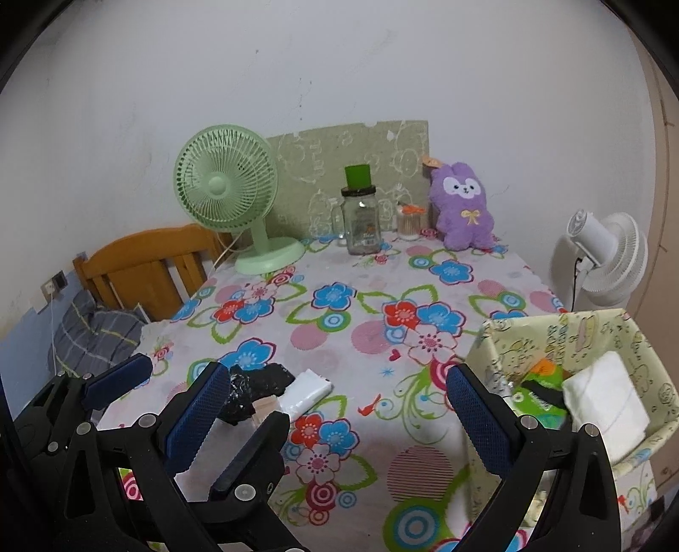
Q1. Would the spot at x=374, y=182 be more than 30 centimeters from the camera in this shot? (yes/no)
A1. Yes.

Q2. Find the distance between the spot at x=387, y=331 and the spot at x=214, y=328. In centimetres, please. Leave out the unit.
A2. 27.7

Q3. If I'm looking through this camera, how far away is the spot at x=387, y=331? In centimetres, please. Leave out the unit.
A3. 34.1

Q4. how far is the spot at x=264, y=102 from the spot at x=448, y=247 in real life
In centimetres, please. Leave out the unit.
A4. 55.9

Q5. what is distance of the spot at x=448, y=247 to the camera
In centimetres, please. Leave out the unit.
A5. 51.8

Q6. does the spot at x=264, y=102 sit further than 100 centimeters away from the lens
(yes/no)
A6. No.

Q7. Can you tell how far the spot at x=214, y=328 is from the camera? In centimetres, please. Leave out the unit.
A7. 39.8

